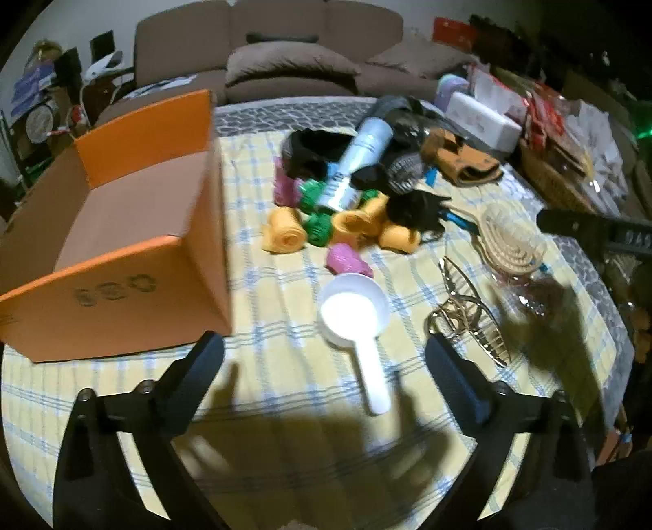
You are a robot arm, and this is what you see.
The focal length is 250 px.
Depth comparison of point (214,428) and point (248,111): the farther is point (248,111).
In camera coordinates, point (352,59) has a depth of 120.8 centimetres.
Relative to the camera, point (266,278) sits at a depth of 18.6 centimetres.
